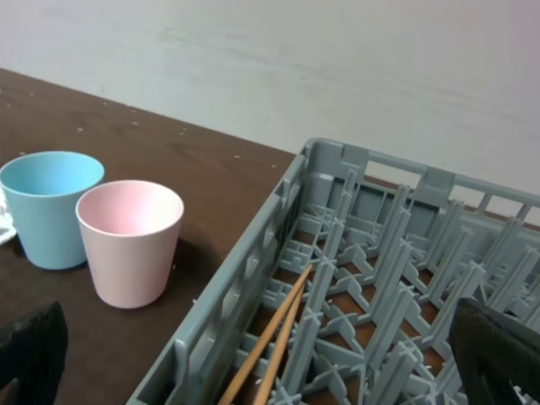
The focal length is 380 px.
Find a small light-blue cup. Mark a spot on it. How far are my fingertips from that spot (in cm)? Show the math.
Where the fingertips would meet: pixel (259, 333), depth ≈ 9.5 cm
Small light-blue cup: pixel (45, 179), depth ≈ 32.8 cm
Forward = object depth - fingertip depth = 32.8 - 9.5 = 23.3 cm
Right of the fingertips ≈ -18.9 cm
Down from the fingertips ≈ -4.9 cm
Straight-line distance = √(forward² + right² + down²) = √(23.3² + (-18.9)² + (-4.9)²) = 30.4 cm
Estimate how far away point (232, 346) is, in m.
0.252
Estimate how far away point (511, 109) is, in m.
0.505
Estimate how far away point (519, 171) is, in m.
0.532
